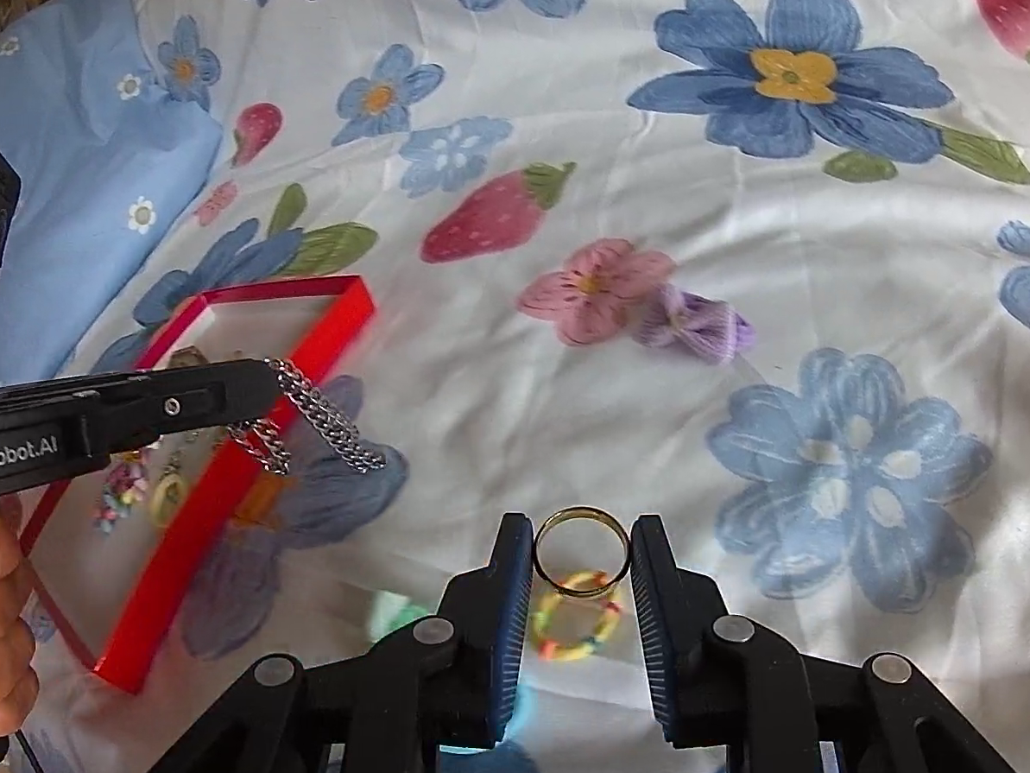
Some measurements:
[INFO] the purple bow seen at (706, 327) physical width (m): 0.023
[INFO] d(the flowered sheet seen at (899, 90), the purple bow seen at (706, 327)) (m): 0.340
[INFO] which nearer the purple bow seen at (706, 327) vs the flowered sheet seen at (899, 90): purple bow
